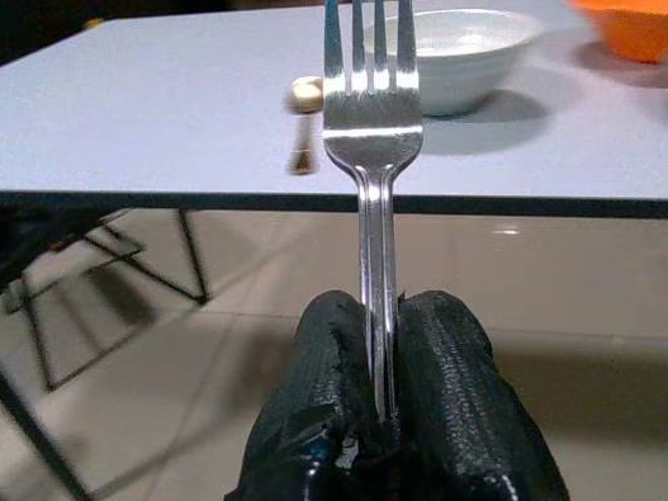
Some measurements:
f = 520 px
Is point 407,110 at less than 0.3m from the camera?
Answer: yep
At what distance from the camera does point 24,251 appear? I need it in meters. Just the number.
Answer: 0.790
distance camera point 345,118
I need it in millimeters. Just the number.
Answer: 125
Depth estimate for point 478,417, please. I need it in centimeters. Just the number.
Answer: 6.0
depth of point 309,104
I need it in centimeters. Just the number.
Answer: 45.8
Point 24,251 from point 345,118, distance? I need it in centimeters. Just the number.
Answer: 81.7
